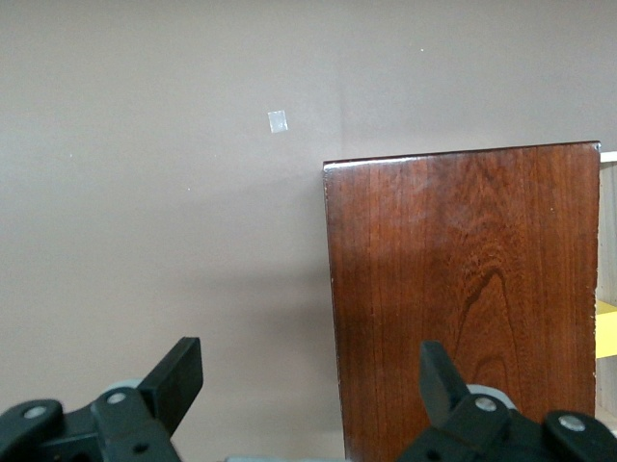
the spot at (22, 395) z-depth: 60.6 centimetres
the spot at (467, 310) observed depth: 36.3 centimetres
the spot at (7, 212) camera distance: 56.8 centimetres
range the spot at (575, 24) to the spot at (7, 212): 87.8 centimetres
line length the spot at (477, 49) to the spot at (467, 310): 38.6 centimetres
